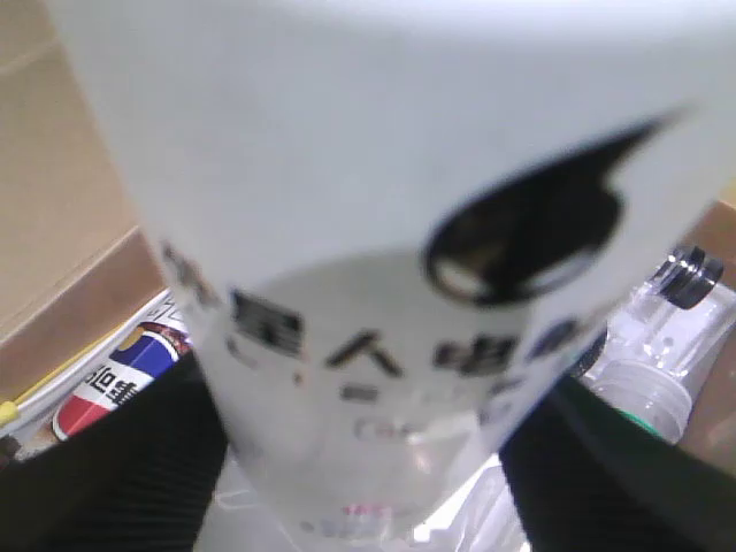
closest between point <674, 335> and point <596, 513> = point <596, 513>
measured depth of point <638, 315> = 29.2 centimetres
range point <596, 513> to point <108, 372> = 24.0 centimetres
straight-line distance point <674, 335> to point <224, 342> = 27.5 centimetres
